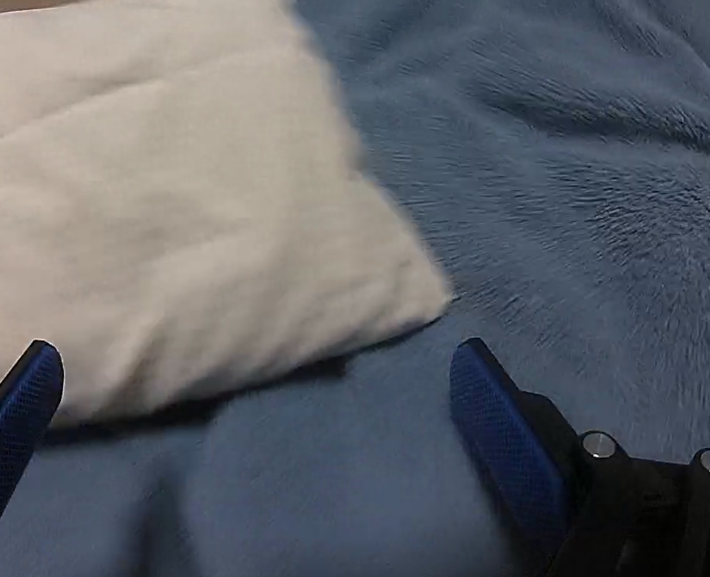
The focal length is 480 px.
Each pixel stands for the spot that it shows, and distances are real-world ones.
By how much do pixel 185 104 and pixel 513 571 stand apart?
0.187 meters

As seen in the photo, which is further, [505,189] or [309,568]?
[505,189]

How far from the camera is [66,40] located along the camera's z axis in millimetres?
171

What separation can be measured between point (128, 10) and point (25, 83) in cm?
6.8

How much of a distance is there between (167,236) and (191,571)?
0.111m

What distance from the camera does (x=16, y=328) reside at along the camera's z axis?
0.131 m

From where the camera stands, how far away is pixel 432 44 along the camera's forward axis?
22.6cm

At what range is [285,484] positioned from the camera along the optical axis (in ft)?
0.467

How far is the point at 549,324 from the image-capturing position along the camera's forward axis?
0.132 metres

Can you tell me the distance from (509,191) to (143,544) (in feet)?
0.583

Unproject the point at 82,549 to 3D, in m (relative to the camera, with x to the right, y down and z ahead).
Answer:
(-0.088, 0.097, 0.129)

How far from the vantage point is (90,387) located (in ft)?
0.458

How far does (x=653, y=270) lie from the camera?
126mm

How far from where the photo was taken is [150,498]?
0.143 m

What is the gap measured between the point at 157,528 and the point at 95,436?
4.7 cm

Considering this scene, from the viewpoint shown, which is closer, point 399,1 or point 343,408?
point 343,408

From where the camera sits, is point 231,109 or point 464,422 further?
point 231,109

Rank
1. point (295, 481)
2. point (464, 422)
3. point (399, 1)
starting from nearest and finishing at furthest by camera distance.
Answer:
1. point (464, 422)
2. point (295, 481)
3. point (399, 1)

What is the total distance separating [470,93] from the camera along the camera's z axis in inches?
7.89

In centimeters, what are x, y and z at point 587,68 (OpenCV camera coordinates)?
(9.6, -8.1, 15.7)

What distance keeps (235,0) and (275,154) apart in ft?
0.336

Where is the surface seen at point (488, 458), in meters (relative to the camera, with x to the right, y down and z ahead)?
(0.032, 0.039, 0.101)

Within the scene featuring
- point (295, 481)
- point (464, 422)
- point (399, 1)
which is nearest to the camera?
point (464, 422)
